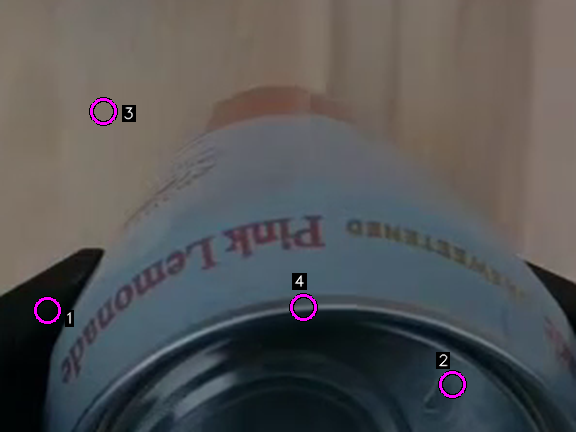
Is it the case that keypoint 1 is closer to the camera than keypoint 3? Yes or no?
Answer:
yes
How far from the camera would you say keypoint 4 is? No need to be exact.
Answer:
Keypoint 4 sits about 2 inches away.
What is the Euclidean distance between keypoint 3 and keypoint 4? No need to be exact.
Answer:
Roughly 7 inches in a straight line.
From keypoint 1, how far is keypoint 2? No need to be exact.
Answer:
I'd say 2 inches.
